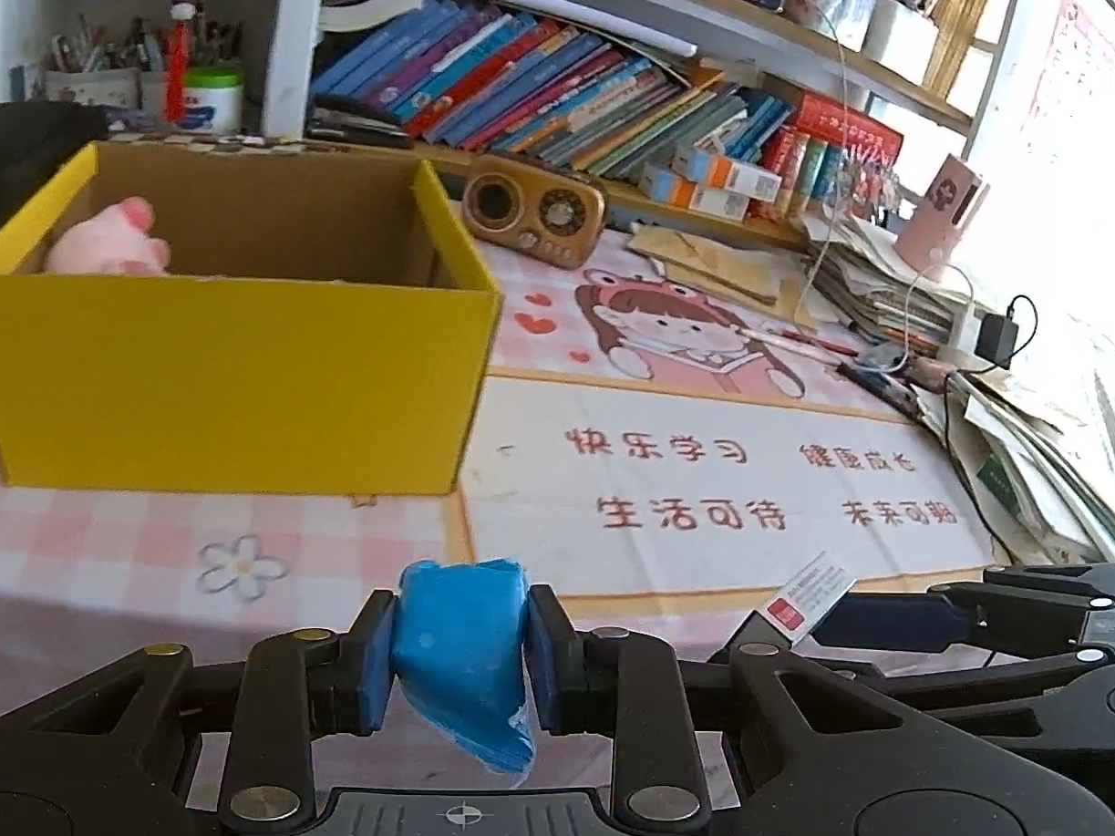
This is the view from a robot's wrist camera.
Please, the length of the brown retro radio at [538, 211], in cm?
Approximately 13.8 centimeters.
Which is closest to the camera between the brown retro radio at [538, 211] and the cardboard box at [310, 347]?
I'd say the cardboard box.
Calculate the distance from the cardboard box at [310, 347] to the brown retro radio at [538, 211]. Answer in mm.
That's roughly 408 millimeters.
